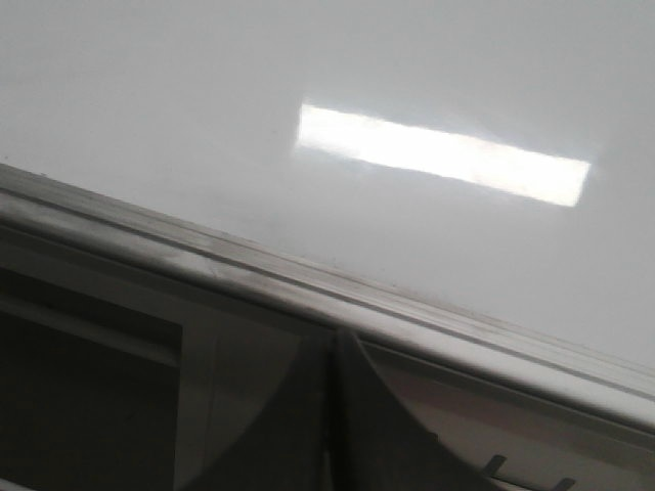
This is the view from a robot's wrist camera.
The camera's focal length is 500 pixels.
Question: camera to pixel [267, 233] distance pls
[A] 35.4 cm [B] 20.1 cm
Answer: [B] 20.1 cm

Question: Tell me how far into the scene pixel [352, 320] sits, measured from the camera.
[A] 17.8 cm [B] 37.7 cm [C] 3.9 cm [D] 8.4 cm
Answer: [A] 17.8 cm

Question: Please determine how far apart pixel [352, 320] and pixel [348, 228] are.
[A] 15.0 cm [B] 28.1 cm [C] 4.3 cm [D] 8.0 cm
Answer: [C] 4.3 cm

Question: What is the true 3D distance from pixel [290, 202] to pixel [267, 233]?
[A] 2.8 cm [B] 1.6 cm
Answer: [B] 1.6 cm

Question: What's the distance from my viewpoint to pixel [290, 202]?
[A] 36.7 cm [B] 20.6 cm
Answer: [B] 20.6 cm

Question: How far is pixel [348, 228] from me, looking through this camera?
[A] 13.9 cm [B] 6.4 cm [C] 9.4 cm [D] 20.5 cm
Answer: [D] 20.5 cm

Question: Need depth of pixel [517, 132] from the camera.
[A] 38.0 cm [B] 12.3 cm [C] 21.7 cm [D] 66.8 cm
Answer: [C] 21.7 cm

